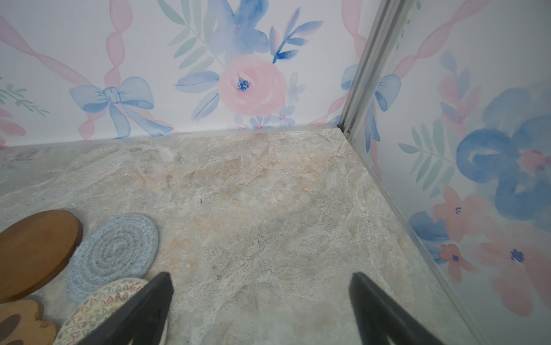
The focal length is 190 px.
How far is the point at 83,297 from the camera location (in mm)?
223

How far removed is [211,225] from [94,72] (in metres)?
0.333

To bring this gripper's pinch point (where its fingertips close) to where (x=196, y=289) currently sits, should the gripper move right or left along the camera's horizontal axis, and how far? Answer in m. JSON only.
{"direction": "left", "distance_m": 0.076}

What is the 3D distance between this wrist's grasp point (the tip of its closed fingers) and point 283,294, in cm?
16.5

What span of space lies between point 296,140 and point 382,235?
0.228 metres

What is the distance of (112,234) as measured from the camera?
0.885 ft

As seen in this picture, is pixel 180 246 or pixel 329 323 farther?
pixel 180 246

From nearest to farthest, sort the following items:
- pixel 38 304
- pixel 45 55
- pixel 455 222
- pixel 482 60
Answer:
pixel 38 304
pixel 482 60
pixel 455 222
pixel 45 55

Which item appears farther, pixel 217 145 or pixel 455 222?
pixel 217 145

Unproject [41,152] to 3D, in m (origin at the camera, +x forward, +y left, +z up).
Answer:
(0.374, 0.426, 0.037)

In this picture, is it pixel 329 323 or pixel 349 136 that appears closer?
pixel 329 323

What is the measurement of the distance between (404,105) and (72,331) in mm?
546

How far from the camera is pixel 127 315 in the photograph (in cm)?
6.7

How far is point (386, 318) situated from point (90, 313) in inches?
11.53

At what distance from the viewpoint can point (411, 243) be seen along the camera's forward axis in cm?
27.8

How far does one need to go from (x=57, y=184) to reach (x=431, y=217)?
24.52 inches

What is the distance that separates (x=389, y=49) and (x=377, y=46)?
0.020 metres

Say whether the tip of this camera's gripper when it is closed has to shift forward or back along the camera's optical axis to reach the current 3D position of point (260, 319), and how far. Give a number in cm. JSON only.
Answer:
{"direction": "forward", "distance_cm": 12.2}

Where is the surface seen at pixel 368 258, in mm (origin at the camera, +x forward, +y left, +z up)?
(262, -147, -110)

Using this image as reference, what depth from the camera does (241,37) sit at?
1.125ft

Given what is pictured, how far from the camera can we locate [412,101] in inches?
12.81

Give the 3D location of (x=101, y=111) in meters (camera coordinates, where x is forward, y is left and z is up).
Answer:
(0.389, 0.321, 0.117)

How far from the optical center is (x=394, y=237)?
0.283 m

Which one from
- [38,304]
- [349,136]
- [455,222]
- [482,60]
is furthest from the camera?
[349,136]

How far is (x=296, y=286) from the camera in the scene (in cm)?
23.8

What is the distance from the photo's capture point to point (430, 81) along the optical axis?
0.296 metres

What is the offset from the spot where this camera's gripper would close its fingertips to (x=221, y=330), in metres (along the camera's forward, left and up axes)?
(0.115, 0.041, -0.109)
